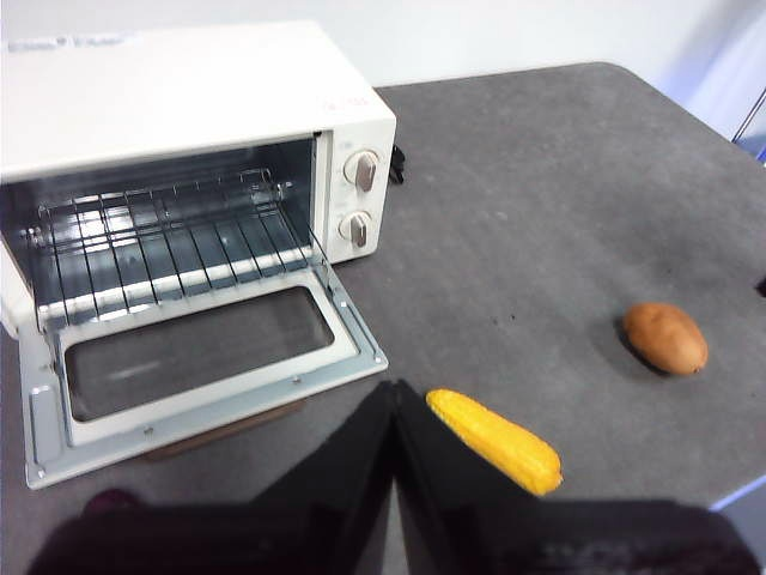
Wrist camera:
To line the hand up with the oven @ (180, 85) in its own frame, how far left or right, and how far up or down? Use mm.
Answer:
The gripper should go 184 millimetres to the left and 70 millimetres up.
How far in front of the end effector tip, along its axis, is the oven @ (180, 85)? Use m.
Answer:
0.398 metres along the approach axis.
